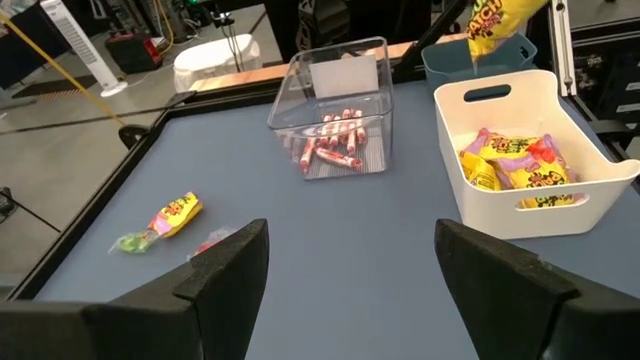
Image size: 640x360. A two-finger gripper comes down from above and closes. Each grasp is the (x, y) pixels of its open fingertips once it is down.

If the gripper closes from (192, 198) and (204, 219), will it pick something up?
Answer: No

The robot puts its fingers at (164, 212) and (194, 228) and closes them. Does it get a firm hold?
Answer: Yes

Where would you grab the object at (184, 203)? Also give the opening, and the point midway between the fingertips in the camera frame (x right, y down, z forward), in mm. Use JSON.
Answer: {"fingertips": [[145, 219], [154, 257]], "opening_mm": 87, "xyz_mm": [-241, 76, 449]}

